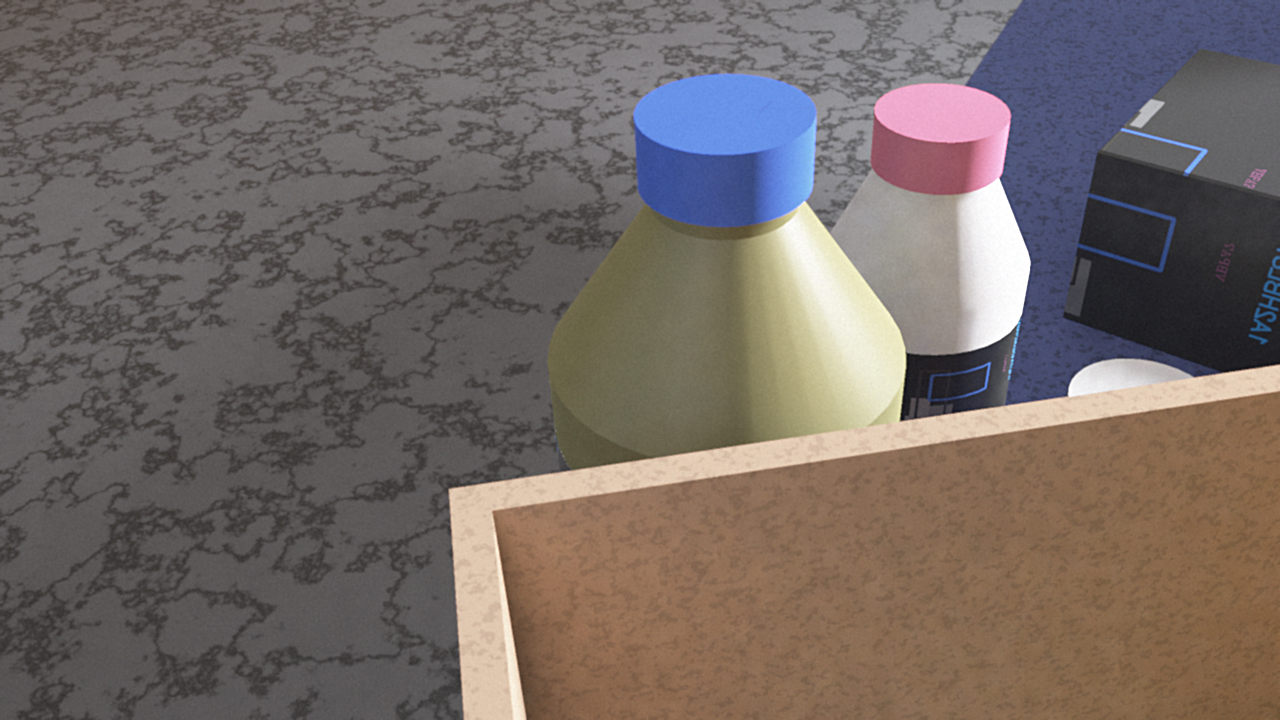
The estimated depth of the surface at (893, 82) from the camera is 213 centimeters.
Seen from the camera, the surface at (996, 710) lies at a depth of 23 centimeters.
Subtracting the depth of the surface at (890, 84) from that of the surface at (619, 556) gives -194 centimeters.
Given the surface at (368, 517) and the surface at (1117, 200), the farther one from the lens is the surface at (368, 517).
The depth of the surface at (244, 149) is 203 centimeters.
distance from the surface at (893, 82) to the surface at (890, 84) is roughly 1 centimeter
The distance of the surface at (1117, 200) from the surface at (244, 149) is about 187 centimeters.
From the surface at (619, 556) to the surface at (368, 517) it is 116 centimeters.
